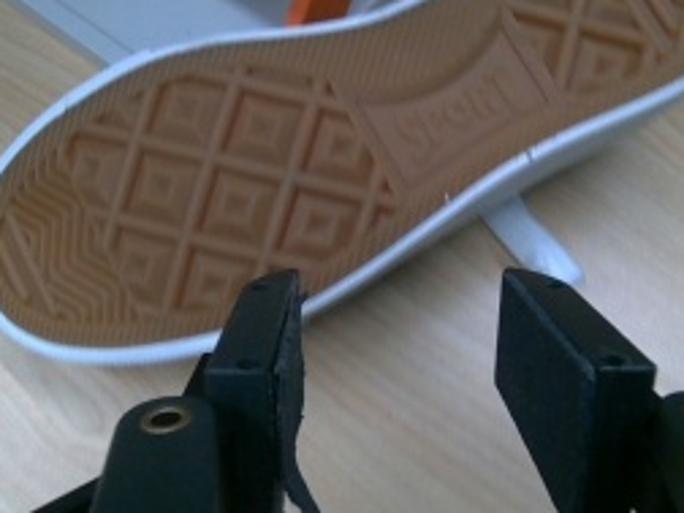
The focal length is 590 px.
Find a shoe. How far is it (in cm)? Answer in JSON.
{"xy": [299, 147], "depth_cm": 17.1}
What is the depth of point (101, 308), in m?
0.174
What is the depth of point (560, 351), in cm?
8.0
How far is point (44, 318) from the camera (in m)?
0.178
